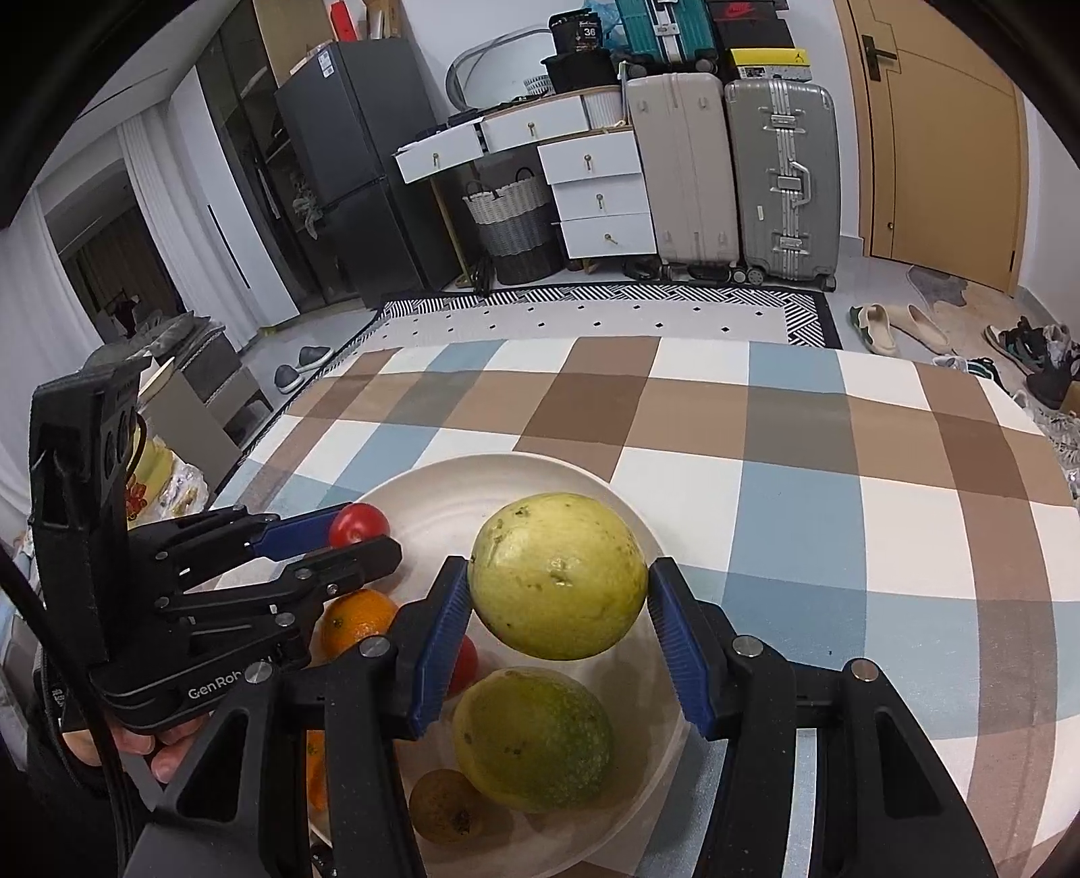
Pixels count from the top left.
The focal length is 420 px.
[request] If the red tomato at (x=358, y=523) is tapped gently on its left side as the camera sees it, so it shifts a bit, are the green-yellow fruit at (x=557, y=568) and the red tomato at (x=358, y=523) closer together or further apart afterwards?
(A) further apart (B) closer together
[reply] B
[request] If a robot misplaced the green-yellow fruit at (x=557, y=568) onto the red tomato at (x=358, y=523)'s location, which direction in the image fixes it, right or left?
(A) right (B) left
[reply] A
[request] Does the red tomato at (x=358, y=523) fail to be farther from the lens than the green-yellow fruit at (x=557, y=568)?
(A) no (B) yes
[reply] A
